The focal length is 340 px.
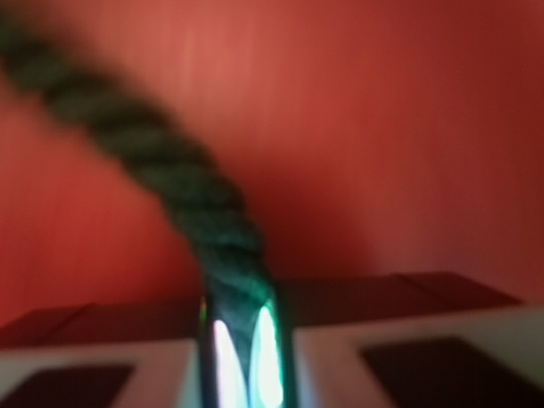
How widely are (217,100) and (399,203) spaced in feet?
0.149

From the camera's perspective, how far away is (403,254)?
78mm

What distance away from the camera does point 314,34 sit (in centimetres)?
6.9

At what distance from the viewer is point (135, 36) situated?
6.4 centimetres

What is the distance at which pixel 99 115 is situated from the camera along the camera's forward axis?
0.206ft

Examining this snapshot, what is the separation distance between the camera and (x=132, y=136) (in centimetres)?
6.4

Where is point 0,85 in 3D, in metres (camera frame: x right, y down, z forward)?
(-0.054, -0.024, 0.060)

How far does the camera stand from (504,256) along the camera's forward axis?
0.268 ft

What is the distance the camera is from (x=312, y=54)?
70 mm

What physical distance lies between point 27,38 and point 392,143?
78 millimetres

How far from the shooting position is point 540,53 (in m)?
0.077

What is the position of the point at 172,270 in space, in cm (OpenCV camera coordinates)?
(-2.1, 1.4, 7.0)

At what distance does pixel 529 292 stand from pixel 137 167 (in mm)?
98

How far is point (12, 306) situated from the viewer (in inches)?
2.60

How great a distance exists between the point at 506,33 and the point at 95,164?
0.096 metres

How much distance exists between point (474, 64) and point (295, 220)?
5.3cm

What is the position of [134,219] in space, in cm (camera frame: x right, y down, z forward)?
(-2.8, 0.3, 6.8)

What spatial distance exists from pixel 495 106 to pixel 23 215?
10.6cm
